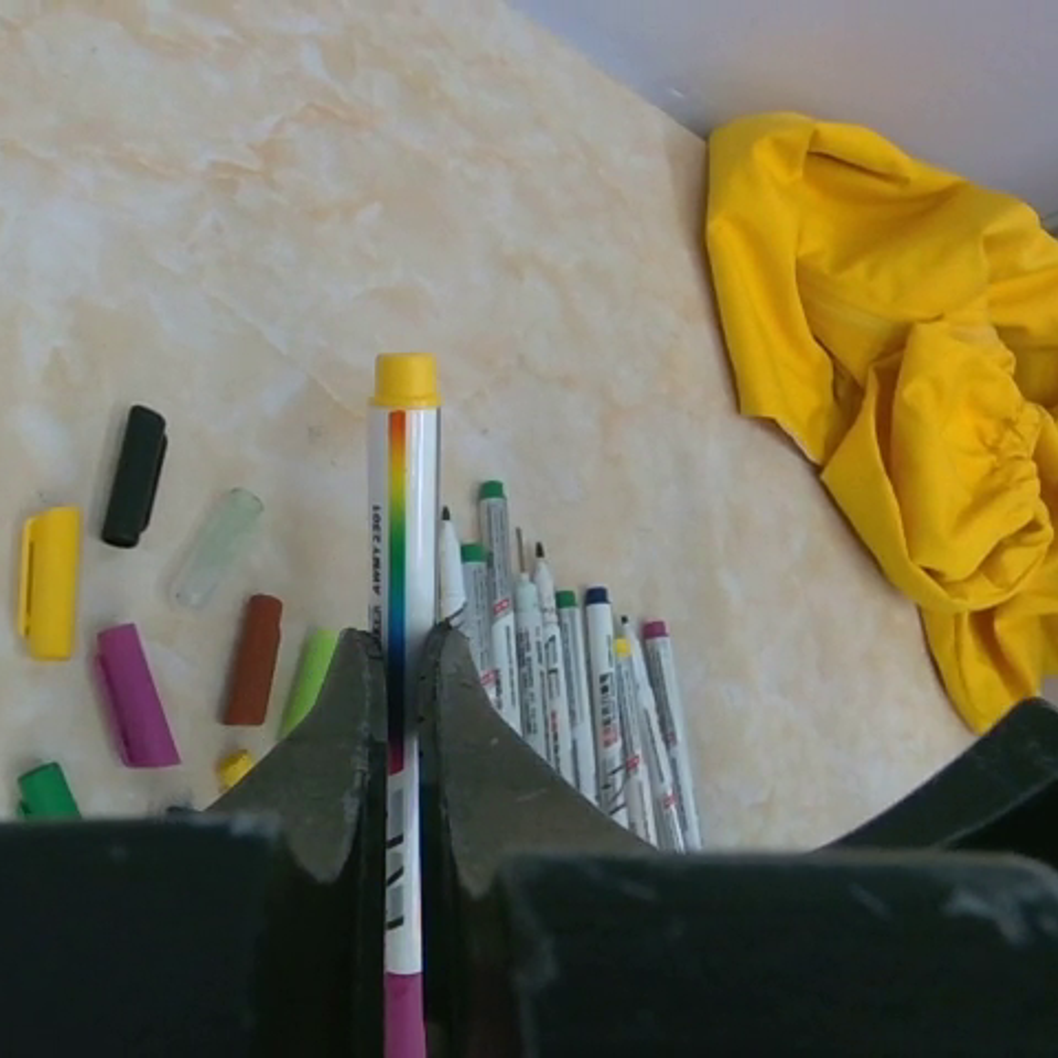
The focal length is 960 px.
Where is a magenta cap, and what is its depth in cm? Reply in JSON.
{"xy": [148, 750], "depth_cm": 26.1}
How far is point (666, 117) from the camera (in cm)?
56.8
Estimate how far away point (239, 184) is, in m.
0.342
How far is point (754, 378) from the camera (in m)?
0.531
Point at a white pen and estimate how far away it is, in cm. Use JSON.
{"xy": [662, 666], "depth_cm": 42.5}
